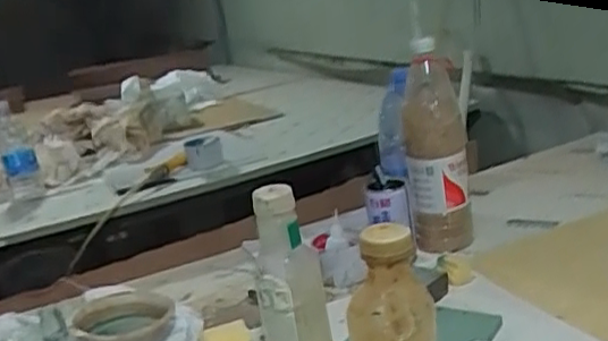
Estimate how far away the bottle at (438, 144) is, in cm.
99.9
